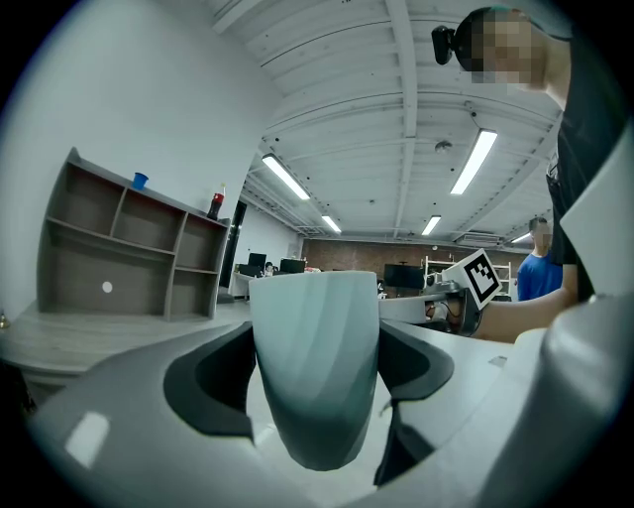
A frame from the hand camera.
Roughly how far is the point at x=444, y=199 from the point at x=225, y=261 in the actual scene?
Going straight from the point at x=444, y=199 to the point at x=225, y=261 covers 5.34m.

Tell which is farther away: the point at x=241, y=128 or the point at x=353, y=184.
Between the point at x=241, y=128 and the point at x=353, y=184, the one lying at greater depth is the point at x=353, y=184.

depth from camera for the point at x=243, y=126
The camera is separated from the point at x=243, y=126 by 0.89m.

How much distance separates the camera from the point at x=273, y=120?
The point at x=273, y=120 lies at roughly 1.57m from the camera.

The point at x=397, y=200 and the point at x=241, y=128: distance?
In the real scene, the point at x=397, y=200 and the point at x=241, y=128 are separated by 3.14m, point to point.

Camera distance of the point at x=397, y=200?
The point at x=397, y=200 is at a depth of 2.96m.

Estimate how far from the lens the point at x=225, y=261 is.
Relative to the camera, the point at x=225, y=261 sits at a depth of 3.60m.

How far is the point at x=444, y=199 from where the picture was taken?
The distance between the lens and the point at x=444, y=199 is 2.43m.

